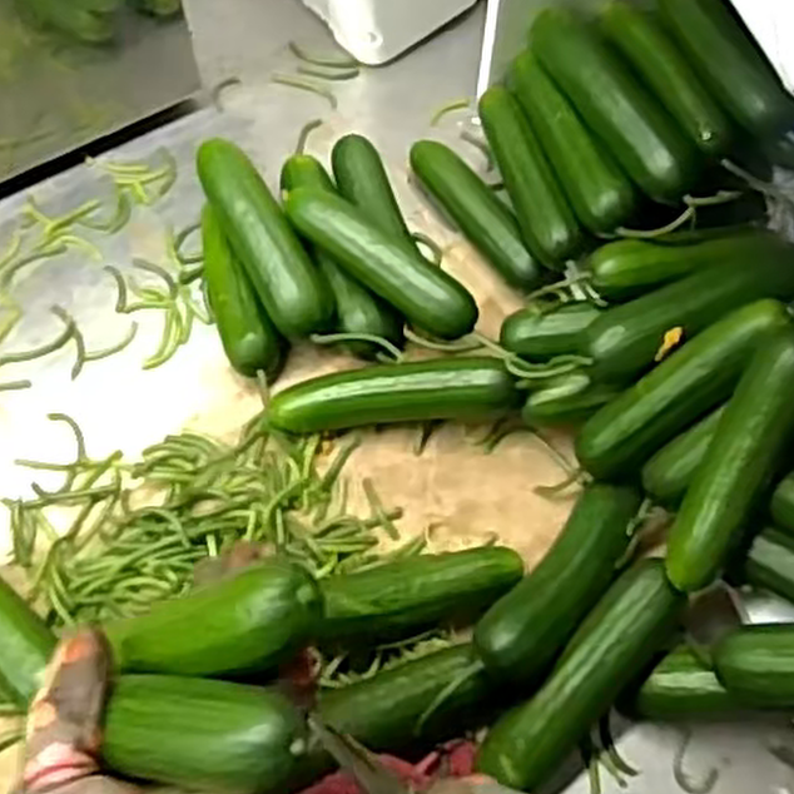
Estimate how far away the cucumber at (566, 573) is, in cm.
45.8
